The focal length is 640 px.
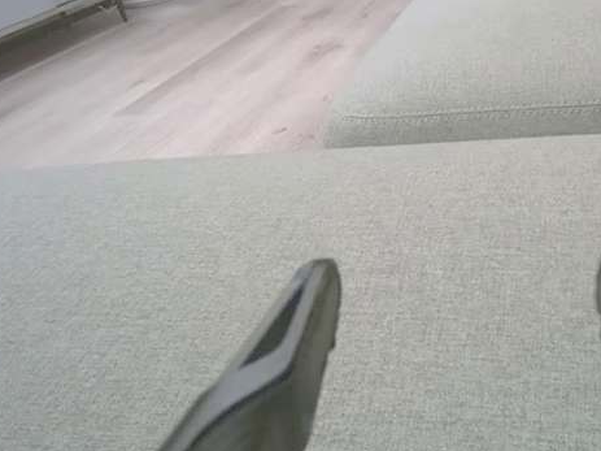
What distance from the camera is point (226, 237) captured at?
14.76 inches

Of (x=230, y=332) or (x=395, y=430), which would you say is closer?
(x=395, y=430)

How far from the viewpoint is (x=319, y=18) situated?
8.296 ft

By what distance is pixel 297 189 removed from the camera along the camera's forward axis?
0.42 meters

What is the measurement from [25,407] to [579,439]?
22.5 cm

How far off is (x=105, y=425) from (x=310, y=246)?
12.5 cm

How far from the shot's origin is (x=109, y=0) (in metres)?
3.41

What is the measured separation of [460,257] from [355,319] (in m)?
0.06

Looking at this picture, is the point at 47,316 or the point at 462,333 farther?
the point at 47,316

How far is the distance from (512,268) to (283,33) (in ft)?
7.49

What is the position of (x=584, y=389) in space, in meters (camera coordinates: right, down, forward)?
(0.101, 0.060, 0.215)

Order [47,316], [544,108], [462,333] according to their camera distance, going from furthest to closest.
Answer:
[544,108]
[47,316]
[462,333]

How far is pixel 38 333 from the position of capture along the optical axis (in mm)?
342

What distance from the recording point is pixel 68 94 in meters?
2.25

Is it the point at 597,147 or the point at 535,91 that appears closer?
the point at 597,147

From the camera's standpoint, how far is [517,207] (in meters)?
0.33

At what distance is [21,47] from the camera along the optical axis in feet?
10.13

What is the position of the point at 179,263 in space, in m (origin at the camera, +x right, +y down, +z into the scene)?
(-0.061, 0.020, 0.363)

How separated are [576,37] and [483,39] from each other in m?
0.10

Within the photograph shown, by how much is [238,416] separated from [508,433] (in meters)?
0.16

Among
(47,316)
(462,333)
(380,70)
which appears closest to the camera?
(462,333)

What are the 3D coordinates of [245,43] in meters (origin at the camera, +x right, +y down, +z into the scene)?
(-0.185, -0.651, 2.401)

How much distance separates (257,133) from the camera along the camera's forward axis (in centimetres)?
161.3
